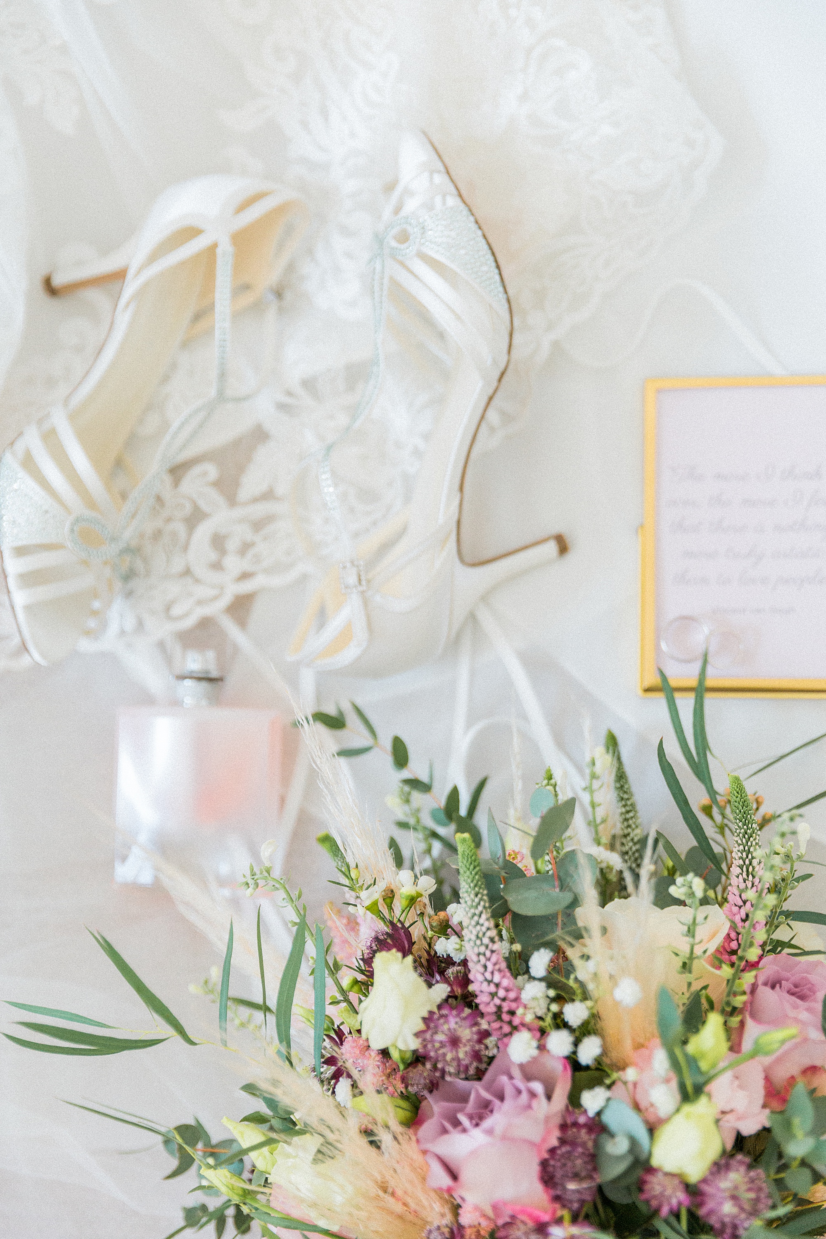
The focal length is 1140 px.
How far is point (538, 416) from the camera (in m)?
0.612
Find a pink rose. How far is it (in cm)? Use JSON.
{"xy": [495, 1131], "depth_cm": 34.6}
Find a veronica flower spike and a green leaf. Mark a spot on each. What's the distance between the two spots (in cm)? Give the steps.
Veronica flower spike: at (488, 950), depth ~ 37.0 cm
Green leaf: at (91, 1038), depth ~ 41.2 cm
Offset across the image ~ 14.8 cm
Depth offset = 41.2 - 37.0 = 4.2 cm
Straight-line distance = sqrt(offset across the image**2 + depth offset**2) = sqrt(14.8**2 + 4.2**2) = 15.4 cm
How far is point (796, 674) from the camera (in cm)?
58.8
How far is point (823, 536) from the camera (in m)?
0.592
